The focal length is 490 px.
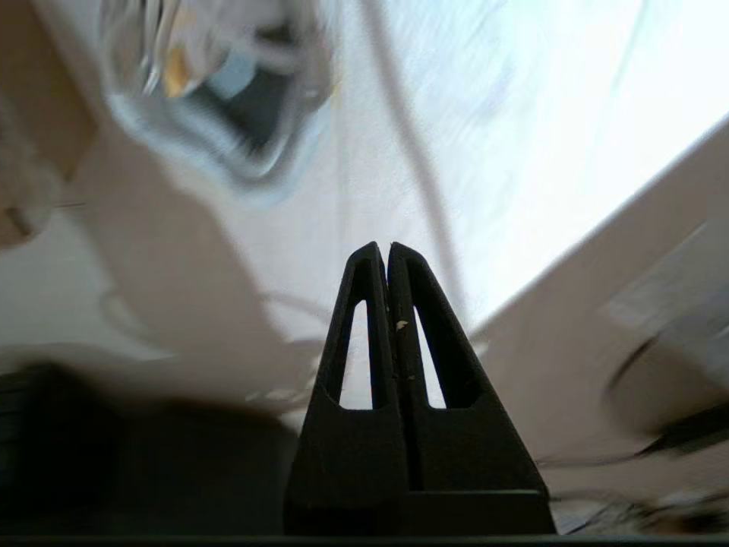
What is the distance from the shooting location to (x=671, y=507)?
0.942m

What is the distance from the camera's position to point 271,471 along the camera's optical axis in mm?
528

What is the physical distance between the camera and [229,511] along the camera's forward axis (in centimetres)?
45.9

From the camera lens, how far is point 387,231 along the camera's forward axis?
1.418 ft

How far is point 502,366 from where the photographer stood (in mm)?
585

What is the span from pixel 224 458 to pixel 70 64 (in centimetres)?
39.8

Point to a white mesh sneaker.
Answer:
(222,92)

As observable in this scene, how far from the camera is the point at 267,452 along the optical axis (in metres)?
0.552

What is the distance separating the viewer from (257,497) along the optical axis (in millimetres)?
488

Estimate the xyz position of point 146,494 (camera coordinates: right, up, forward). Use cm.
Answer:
(-20.6, -20.8, 44.8)

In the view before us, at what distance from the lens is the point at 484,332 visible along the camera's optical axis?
0.540 meters

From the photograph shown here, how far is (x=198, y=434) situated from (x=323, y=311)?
8.30 inches

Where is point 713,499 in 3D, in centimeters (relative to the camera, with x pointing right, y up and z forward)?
(64.5, -41.8, 91.9)
